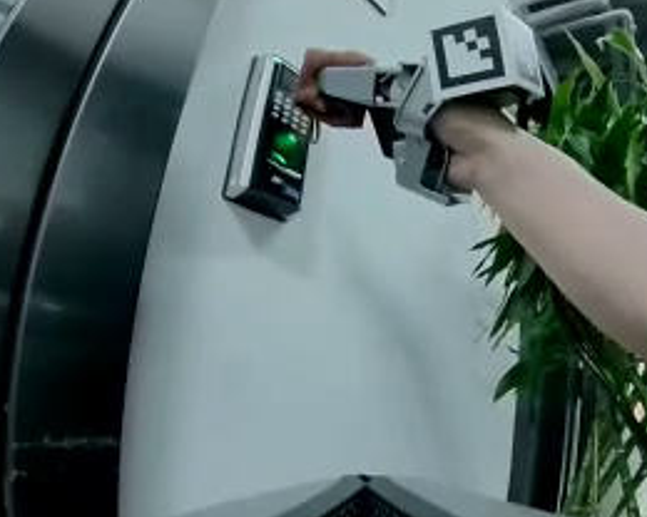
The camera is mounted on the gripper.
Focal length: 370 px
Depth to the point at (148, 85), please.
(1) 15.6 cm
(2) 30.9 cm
2
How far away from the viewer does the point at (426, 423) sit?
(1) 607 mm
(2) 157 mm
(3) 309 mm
1
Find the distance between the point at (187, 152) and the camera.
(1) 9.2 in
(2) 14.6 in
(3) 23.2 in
2
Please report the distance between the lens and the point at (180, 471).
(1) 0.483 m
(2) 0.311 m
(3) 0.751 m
2
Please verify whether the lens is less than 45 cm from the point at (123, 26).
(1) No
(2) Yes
2
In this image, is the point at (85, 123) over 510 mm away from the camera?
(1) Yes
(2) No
2
